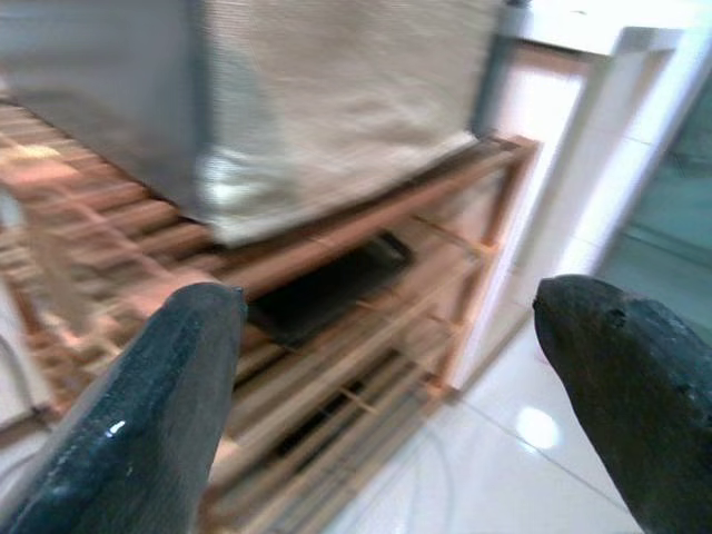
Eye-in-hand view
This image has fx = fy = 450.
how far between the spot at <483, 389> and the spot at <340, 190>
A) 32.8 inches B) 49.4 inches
A)
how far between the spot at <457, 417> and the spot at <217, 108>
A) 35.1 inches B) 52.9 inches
A)
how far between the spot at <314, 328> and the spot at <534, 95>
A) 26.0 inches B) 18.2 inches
B)
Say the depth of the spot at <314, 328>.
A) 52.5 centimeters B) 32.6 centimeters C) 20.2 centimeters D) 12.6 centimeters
A)
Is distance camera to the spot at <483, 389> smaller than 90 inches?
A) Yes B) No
A)
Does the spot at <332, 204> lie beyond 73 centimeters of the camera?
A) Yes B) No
B)
